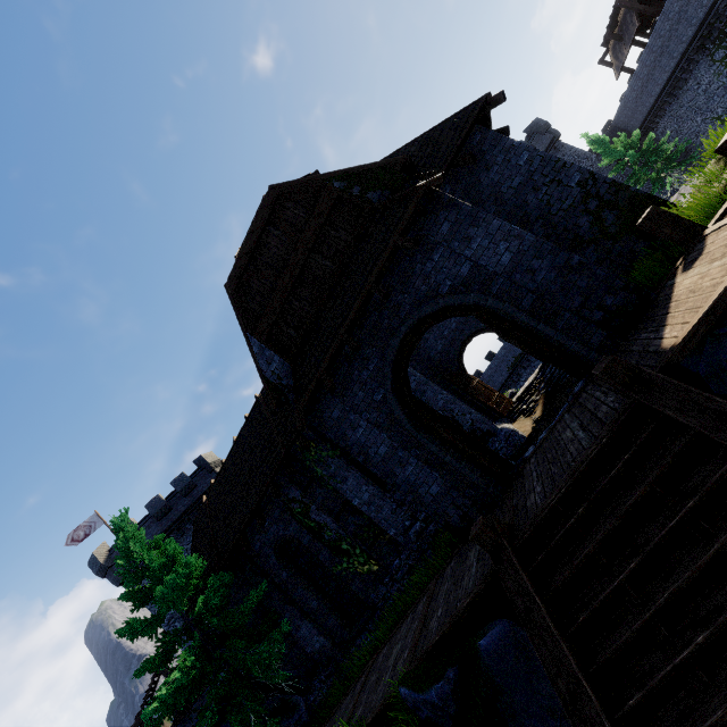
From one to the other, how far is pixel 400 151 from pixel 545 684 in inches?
541

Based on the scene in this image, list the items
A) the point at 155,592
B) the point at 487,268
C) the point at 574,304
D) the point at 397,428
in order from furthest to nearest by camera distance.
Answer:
the point at 155,592
the point at 397,428
the point at 487,268
the point at 574,304

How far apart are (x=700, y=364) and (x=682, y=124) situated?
43419 mm

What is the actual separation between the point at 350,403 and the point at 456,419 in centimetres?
854

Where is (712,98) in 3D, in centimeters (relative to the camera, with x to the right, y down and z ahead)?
(2808, -2132, 2922)

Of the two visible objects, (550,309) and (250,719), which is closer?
(550,309)

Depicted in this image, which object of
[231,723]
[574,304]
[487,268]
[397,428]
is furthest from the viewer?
[231,723]

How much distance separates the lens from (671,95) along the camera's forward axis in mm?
30906

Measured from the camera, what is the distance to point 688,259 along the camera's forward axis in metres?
6.41

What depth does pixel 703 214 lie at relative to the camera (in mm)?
7402

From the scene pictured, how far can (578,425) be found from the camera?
20.2 feet

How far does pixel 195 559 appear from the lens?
43.3 feet

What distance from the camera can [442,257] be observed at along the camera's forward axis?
8.13 metres

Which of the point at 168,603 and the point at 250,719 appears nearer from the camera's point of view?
the point at 250,719

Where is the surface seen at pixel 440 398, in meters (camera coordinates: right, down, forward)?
(3.48, 1.57, 16.48)

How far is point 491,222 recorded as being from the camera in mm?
7680

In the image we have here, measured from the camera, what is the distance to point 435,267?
8.20 metres

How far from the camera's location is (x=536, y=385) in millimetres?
17703

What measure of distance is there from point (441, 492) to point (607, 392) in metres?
4.10

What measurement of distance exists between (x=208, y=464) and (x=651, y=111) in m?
51.6

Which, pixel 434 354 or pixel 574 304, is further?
pixel 434 354

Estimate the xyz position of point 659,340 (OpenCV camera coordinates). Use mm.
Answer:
(4271, -336, 5246)

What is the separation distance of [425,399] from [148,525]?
27.3m
